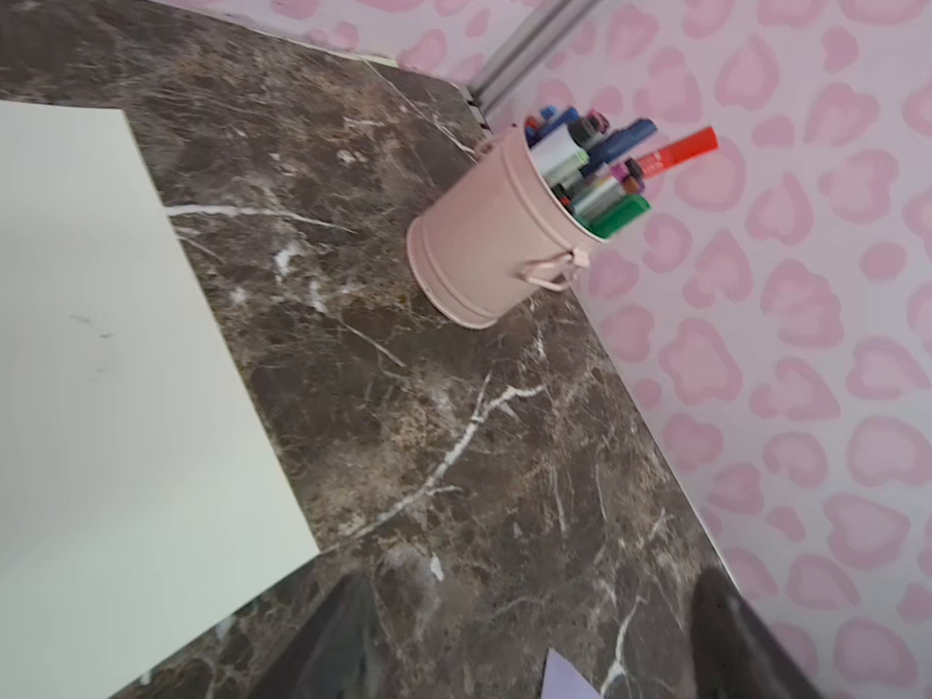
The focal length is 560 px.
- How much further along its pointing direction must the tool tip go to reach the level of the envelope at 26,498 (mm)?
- 70 mm along the approach axis.
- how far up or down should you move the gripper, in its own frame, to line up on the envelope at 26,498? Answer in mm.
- Move the gripper 52 mm down.
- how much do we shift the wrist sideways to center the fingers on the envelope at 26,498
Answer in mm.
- Best guess: 166 mm left.
